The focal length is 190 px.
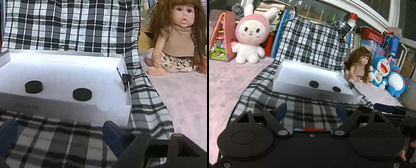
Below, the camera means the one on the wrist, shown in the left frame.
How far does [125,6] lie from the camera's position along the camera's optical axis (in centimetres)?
49.6

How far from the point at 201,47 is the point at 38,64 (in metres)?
0.435

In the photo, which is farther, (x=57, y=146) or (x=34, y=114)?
(x=34, y=114)

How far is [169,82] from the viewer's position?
414 millimetres

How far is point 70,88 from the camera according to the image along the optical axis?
351mm

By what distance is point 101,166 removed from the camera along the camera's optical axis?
7.92 inches

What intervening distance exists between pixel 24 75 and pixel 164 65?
342mm

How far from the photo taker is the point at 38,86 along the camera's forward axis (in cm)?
32.9

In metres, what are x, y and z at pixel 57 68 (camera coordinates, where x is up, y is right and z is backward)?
(0.037, -0.108, -0.435)

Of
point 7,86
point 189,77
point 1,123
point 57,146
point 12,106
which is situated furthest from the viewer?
point 189,77

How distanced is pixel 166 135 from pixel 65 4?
0.436 m

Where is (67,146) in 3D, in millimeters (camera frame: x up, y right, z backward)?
(-77, -41, -220)

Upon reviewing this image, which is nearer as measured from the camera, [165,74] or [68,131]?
[68,131]

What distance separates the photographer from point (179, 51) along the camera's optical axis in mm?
475

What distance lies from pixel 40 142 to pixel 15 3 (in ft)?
1.429

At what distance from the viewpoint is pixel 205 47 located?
1.500 feet

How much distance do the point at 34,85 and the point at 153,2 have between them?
18.31 inches

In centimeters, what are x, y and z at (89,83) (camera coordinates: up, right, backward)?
(0.2, -2.8, -37.6)

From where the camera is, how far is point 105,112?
25.7cm

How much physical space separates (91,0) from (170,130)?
0.407 meters

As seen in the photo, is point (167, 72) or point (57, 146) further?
point (167, 72)

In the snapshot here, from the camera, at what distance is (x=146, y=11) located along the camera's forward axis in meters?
0.554

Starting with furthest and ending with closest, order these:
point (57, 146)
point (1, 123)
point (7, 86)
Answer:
point (7, 86) → point (1, 123) → point (57, 146)
